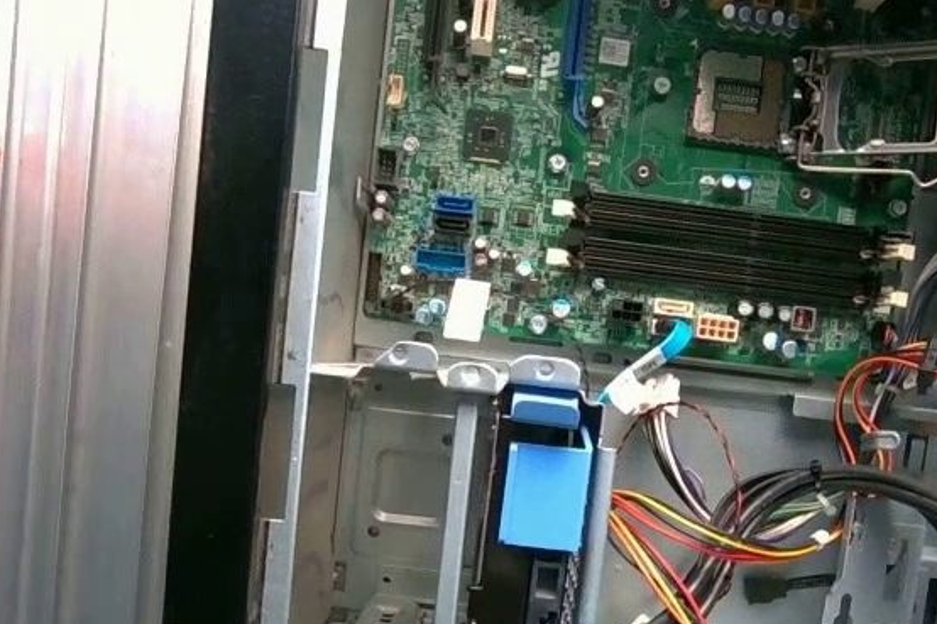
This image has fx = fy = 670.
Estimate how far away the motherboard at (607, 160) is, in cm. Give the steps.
Actual size ≈ 24.8 cm
Edges: (377, 138), (914, 190)
Size in pixels = √((914 - 377)² + (190 - 138)²) = 540 px
Distance from the camera = focal length × actual size / size in pixels = 670 × 24.8 / 540 = 30.8 cm
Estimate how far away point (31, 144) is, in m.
0.317
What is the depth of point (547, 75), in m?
0.303
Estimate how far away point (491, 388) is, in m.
0.167
